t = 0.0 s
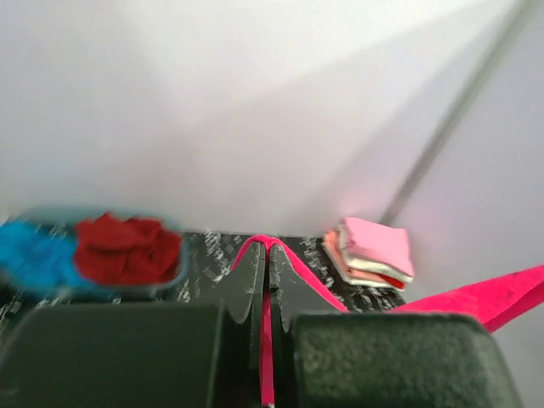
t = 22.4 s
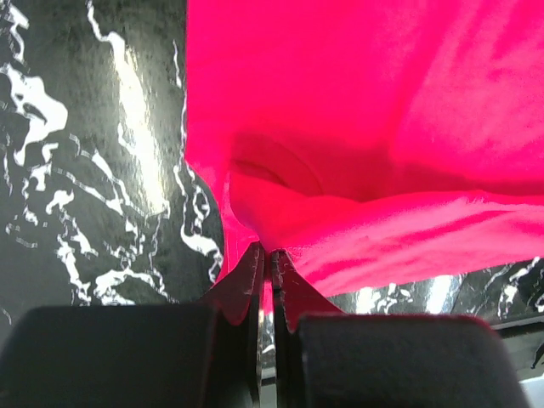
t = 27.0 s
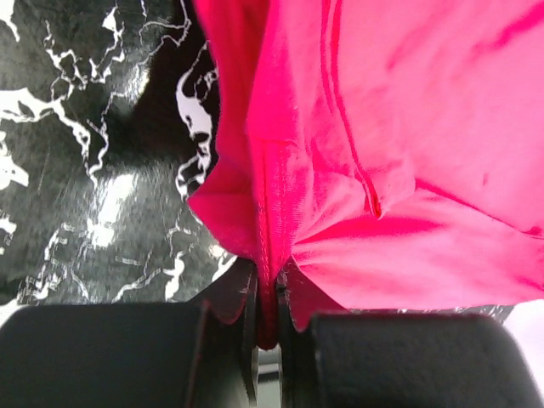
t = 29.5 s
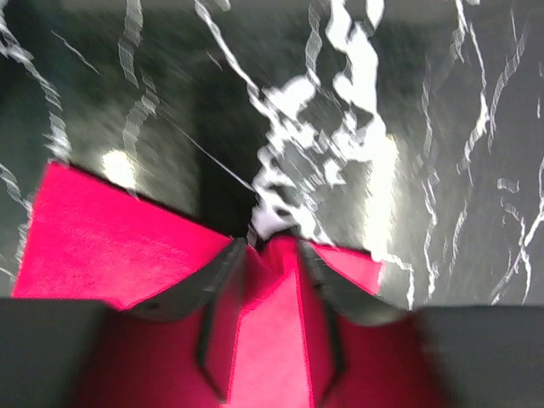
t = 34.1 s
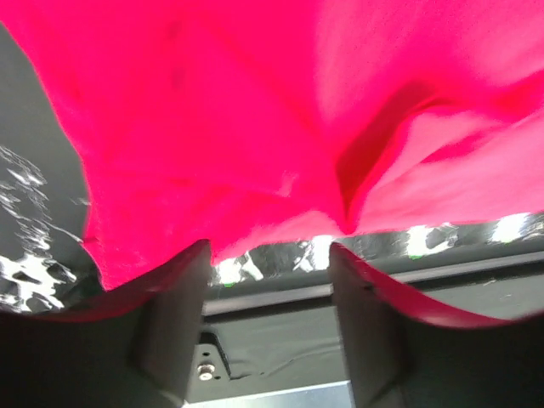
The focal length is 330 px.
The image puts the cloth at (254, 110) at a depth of 148 mm.
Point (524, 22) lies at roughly 137 mm from the camera.
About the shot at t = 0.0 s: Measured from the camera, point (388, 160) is 1082 mm away.
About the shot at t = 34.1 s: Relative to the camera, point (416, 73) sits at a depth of 145 mm.
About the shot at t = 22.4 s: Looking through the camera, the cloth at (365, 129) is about 236 mm away.
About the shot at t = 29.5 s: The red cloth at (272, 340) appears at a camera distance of 168 mm.
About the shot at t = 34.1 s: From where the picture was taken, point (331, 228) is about 196 mm away.
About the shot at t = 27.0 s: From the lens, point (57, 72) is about 141 mm away.
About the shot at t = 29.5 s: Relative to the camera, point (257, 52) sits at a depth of 126 mm.
